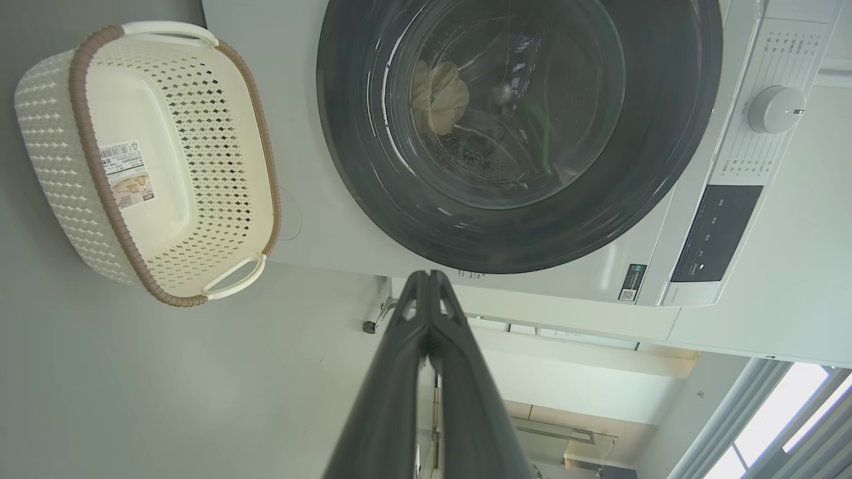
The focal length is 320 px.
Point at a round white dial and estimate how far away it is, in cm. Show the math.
Position in the image: (776, 108)
Edge pixels: (774, 133), (778, 86)
Size in the image = √((778 − 774)² + (133 − 86)²) = 47 px
Physical size ≈ 5.3 cm
Depth = focal length × physical size / size in the image = 320 × 5.3 / 47 = 36.1 cm
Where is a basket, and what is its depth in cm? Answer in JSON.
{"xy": [137, 105], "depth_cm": 39.0}
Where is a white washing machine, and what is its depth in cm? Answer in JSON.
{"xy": [530, 145], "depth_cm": 45.9}
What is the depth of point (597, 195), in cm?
42.5
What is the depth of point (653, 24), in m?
0.350
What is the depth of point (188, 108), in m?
0.431
